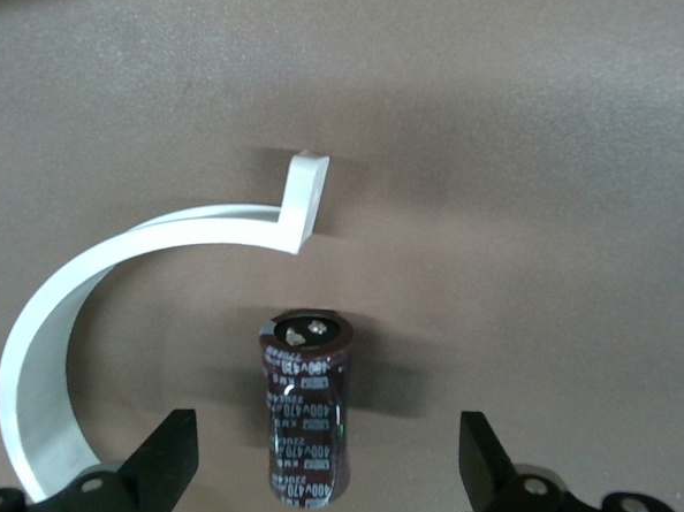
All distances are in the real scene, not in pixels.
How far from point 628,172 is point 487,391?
0.088m

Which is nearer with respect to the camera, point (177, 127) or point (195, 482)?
point (177, 127)

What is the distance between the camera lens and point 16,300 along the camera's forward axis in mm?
159

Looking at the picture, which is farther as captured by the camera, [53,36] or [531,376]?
[531,376]

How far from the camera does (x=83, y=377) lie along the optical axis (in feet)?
0.553

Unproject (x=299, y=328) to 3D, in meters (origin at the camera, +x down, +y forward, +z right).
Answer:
(0.023, 0.144, -0.013)

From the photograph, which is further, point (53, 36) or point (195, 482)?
point (195, 482)

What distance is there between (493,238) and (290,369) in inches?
2.98

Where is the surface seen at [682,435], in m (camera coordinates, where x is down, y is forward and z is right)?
(0.069, 0.165, 0.131)

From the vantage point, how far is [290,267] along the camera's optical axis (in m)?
0.150

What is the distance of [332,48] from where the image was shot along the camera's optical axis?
0.415 feet

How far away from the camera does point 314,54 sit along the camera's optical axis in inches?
5.01

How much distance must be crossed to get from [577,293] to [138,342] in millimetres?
155

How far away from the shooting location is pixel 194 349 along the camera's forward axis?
16.3 centimetres

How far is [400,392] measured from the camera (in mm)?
165

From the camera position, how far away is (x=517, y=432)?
168 mm

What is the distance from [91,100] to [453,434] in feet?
0.553
